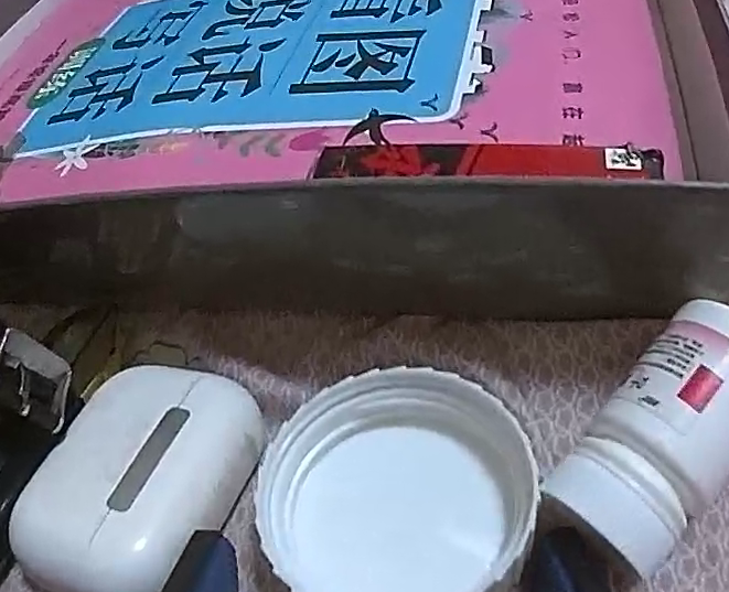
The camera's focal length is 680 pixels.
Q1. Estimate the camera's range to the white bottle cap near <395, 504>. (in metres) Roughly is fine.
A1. Around 0.12m

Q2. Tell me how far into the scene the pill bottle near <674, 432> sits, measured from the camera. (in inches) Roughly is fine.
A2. Around 4in

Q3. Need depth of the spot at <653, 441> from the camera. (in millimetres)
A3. Around 99mm

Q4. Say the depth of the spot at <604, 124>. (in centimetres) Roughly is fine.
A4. Around 16cm

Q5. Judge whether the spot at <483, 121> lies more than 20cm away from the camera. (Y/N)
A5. N

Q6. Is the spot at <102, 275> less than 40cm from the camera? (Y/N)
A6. Y

